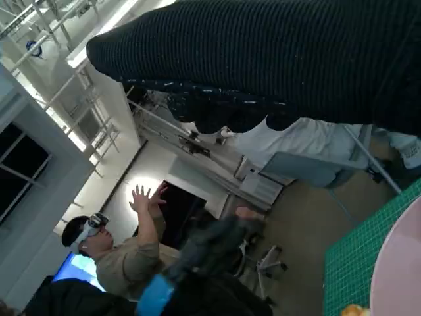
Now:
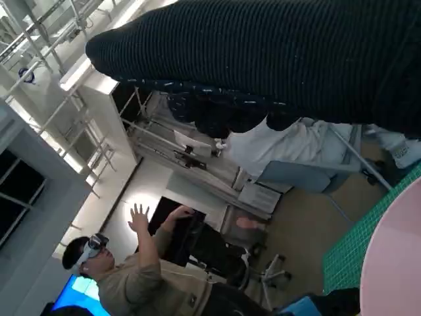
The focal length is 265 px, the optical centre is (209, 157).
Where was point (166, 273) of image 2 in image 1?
[163, 255]
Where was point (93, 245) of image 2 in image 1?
[93, 224]
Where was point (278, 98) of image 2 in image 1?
on the gripper
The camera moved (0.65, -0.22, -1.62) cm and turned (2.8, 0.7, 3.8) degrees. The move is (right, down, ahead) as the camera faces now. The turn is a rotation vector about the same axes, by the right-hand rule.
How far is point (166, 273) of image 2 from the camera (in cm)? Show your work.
Match in image 1: (163, 255)
Lens distortion: small
Corrected for the turn = (163, 255) rotated by (-2.8, -0.7, -3.8) degrees = (166, 273)
Shift in x = 166 - 166 = 0 px, too small to triangulate
Depth by eye ~ 124.8 cm
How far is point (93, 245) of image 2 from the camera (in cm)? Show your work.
Match in image 1: (93, 224)
Lens distortion: small
Corrected for the turn = (93, 224) rotated by (-2.8, -0.7, -3.8) degrees = (93, 246)
Shift in y = 246 - 245 = 1 px, too small to triangulate
Depth by eye ~ 122.8 cm
